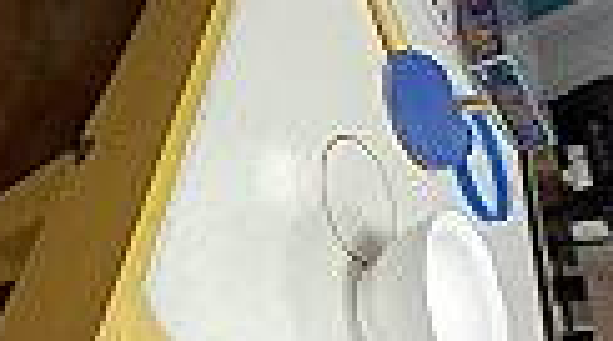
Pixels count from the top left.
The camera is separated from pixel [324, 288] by 0.352 metres.
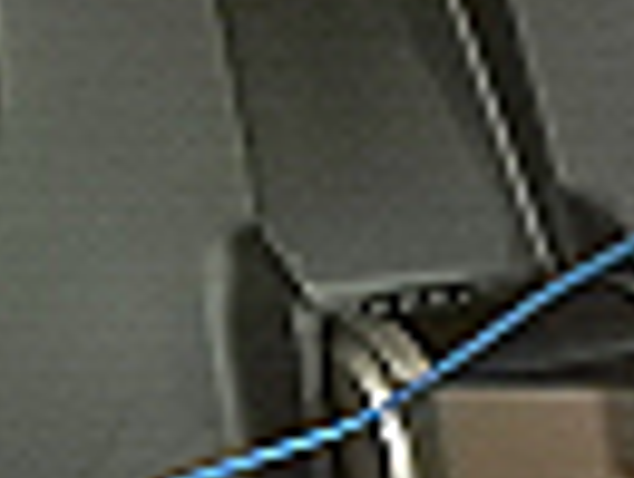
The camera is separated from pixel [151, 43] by 0.441 metres.
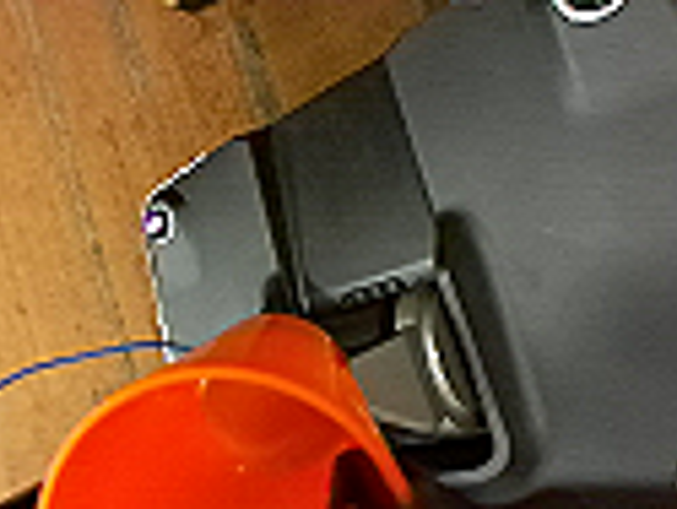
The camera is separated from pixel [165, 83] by 0.985 metres.
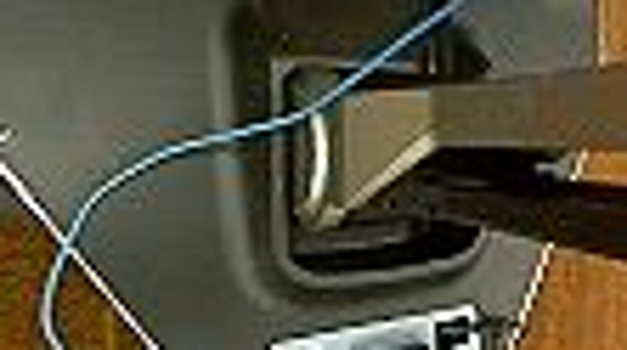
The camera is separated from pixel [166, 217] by 0.386 metres.
